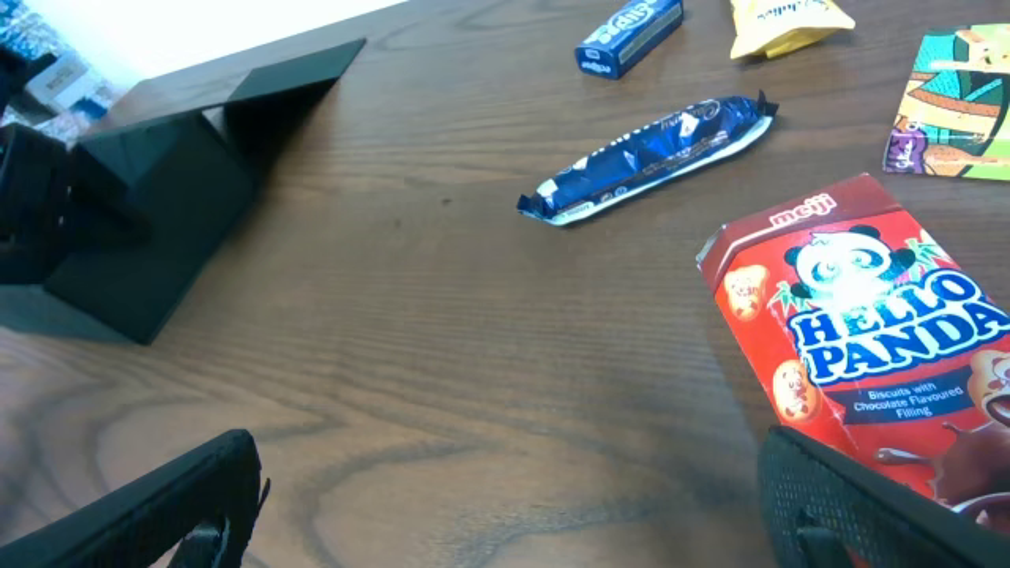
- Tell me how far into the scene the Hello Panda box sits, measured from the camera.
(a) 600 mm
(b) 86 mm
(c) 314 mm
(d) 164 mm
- d
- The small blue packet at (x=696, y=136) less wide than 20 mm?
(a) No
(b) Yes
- a
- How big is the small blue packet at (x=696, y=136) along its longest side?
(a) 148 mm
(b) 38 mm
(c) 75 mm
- a
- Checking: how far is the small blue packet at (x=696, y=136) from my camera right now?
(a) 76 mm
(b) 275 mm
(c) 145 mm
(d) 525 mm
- b
